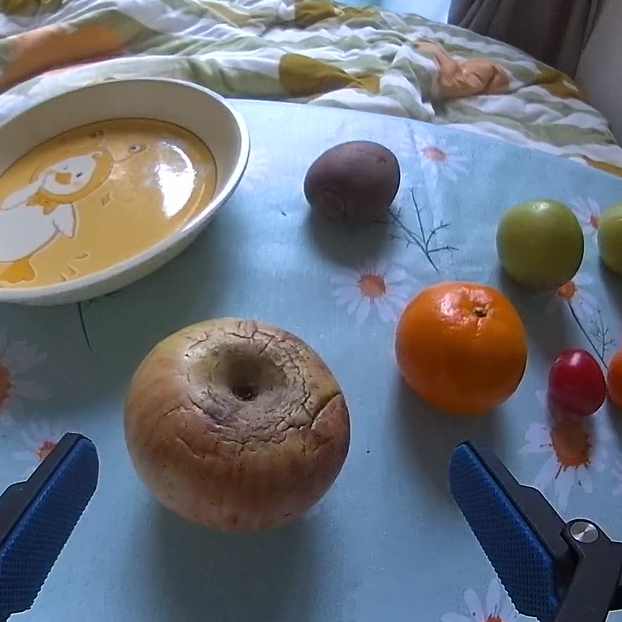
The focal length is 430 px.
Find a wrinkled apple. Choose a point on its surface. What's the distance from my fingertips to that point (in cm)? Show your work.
Where the fingertips would meet: pixel (275, 430), depth ≈ 13.1 cm
Wrinkled apple: pixel (236, 424), depth ≈ 11.1 cm
Forward = object depth - fingertip depth = 11.1 - 13.1 = -2.0 cm
Right of the fingertips ≈ -1.0 cm
Down from the fingertips ≈ -0.7 cm
Straight-line distance = √(forward² + right² + down²) = √((-2.0)² + (-1.0)² + (-0.7)²) = 2.3 cm
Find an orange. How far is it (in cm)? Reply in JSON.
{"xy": [459, 347], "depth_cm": 14.7}
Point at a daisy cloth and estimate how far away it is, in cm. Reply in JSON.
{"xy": [209, 588], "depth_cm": 13.4}
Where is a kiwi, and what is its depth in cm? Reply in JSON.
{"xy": [352, 181], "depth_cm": 21.1}
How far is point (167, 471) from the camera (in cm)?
11.0
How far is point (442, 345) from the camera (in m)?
0.15
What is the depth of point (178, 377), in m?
0.12
